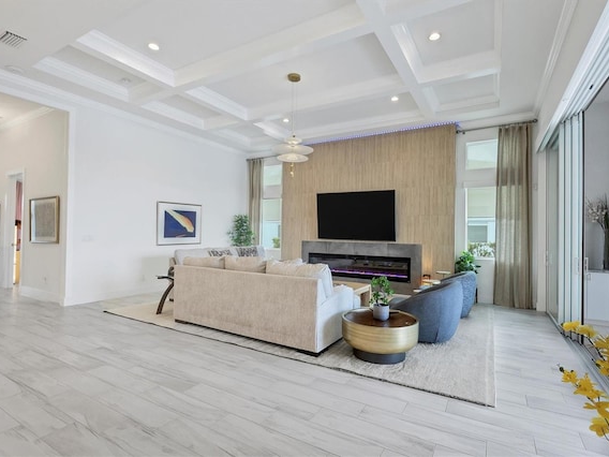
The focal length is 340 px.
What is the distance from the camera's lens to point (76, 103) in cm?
588

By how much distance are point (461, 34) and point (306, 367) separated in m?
4.13

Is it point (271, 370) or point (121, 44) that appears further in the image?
point (121, 44)

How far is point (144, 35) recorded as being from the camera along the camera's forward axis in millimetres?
4236

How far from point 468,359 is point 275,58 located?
4111 millimetres

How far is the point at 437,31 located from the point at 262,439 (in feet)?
14.5

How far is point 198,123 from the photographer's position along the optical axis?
7272 mm

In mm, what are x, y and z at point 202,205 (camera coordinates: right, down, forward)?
(-2448, -552, 8231)

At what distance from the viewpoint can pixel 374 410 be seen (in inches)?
98.8

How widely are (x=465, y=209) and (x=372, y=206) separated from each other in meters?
1.84

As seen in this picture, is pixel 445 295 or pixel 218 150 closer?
pixel 445 295

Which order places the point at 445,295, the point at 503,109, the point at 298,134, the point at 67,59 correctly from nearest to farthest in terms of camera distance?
the point at 445,295, the point at 67,59, the point at 503,109, the point at 298,134

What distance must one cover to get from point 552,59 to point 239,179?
7157mm

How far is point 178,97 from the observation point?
6135 mm

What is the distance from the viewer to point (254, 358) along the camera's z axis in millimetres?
3505

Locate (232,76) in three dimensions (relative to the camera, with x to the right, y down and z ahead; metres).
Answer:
(-1.01, -2.13, 4.80)

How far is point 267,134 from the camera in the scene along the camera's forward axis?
25.3ft

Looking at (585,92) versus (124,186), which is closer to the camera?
(585,92)

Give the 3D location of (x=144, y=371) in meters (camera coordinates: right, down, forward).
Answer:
(-1.48, 1.32, 3.18)

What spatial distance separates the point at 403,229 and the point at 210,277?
4228 millimetres

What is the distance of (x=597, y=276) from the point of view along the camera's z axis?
4.66 m

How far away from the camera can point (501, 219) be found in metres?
6.08

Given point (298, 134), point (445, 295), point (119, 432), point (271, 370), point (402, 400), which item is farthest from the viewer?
point (298, 134)
